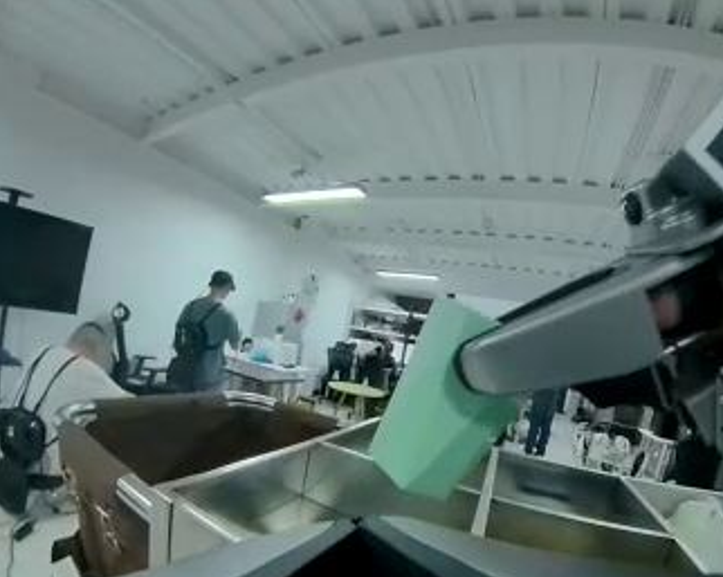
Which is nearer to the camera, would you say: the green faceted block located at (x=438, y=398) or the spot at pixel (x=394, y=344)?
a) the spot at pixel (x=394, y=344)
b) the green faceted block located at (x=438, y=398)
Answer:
b)
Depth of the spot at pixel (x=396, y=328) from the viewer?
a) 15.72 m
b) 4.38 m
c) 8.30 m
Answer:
b)
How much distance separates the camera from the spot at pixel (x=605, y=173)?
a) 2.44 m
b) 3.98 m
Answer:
a)
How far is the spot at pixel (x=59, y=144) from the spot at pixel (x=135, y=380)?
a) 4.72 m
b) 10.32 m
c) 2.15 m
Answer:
c)
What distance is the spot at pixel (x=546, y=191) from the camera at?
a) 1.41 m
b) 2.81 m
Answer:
b)
